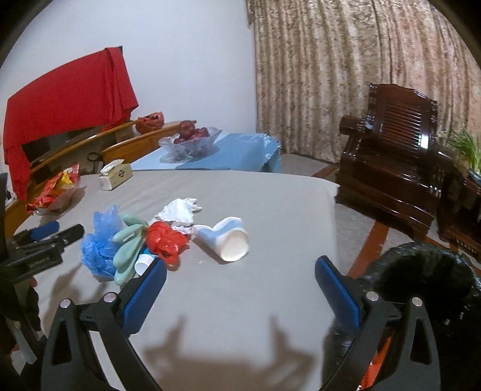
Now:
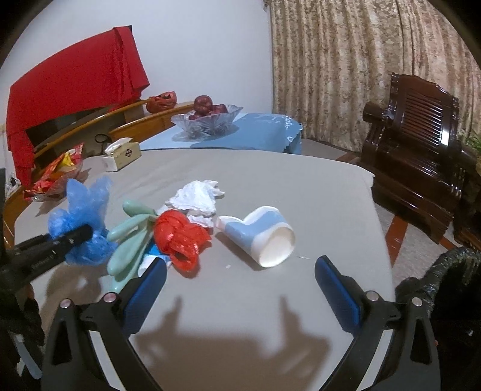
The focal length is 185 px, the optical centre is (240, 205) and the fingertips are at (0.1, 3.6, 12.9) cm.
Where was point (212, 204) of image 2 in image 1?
[190, 217]
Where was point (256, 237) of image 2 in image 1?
[218, 238]
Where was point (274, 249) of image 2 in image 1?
[233, 248]
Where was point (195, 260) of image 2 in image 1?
[176, 257]
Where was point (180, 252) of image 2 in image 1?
[165, 250]
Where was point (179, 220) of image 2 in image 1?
[165, 228]
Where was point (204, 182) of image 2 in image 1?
[185, 200]
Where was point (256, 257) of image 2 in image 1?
[219, 253]
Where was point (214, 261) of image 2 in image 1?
[191, 258]
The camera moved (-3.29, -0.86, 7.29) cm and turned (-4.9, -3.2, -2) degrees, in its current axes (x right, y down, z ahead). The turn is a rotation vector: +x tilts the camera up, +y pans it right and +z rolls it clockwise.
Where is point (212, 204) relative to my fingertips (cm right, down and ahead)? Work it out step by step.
Same point in image 1: (190, 217)
Lens distortion: too large to triangulate
Estimated depth ~ 27.0 cm
Right of the camera = (x - centre x) * depth / focal length = (212 - 240) * 27.0 / 185 = -4.1 cm
Down from the camera = (y - centre y) * depth / focal length = (204 - 205) * 27.0 / 185 = -0.1 cm
Offset = (right, down, depth) - fingertips = (-4.1, -0.1, 27.0) - (0.1, 3.6, 12.9) = (-4.2, -3.7, 14.1) cm
Between the fingers? no
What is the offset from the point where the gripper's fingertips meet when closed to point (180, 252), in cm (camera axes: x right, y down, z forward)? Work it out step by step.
Same point in image 1: (165, 250)
Lens distortion: too large to triangulate
Estimated depth ~ 18.1 cm
Right of the camera ~ -6.3 cm
Down from the camera ~ 4.9 cm
Offset = (right, down, depth) - fingertips = (-6.3, 4.9, 18.1) - (0.1, 3.6, 12.9) = (-6.4, 1.3, 5.2) cm
Between the fingers? no
